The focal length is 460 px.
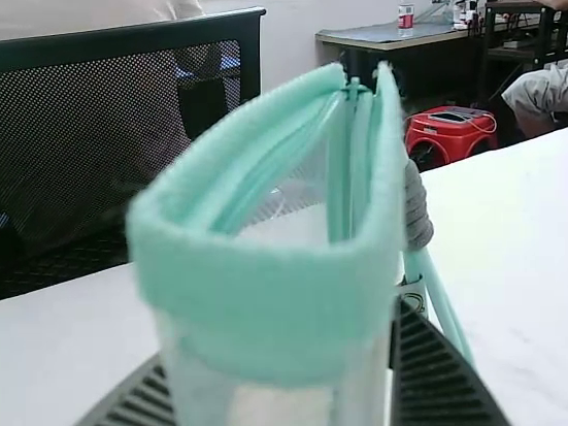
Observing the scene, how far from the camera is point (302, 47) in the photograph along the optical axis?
2.45m

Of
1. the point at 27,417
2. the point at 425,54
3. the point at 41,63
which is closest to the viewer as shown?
the point at 27,417

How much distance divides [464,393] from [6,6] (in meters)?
0.67

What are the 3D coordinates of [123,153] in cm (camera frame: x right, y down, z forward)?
(-21.2, -7.9, 61.1)

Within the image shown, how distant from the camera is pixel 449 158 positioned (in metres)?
1.87

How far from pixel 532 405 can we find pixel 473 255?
0.517 feet

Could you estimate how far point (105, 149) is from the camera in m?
0.59

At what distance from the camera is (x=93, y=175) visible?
60.7cm

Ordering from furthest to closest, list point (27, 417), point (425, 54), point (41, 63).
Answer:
1. point (425, 54)
2. point (41, 63)
3. point (27, 417)

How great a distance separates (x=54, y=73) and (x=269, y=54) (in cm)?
200.2

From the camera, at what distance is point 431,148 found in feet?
6.42

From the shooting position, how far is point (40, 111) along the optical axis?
0.53m

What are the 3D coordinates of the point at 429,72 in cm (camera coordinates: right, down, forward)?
(74.5, -71.9, 243.5)

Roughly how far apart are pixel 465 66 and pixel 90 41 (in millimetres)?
2369

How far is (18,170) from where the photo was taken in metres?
0.56

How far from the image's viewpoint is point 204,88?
0.63 metres

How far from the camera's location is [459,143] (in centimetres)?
181.5

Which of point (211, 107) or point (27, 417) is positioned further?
point (211, 107)

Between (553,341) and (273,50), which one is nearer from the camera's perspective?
(553,341)

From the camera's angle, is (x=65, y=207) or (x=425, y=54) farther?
(x=425, y=54)

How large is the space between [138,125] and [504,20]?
209.3cm

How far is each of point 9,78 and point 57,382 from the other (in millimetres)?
335

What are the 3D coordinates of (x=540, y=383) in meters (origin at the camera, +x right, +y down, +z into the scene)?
(0.159, 0.105, 0.290)
